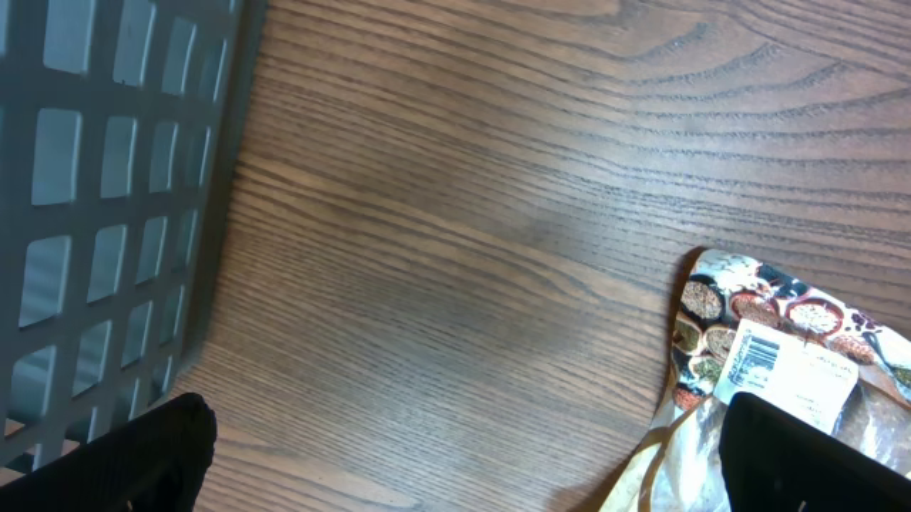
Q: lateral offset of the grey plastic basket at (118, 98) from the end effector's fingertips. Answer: Left: 10.3 centimetres.
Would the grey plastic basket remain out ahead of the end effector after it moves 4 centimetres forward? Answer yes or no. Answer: Yes.
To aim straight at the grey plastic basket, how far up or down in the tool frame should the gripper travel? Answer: Up: 5.4 centimetres.
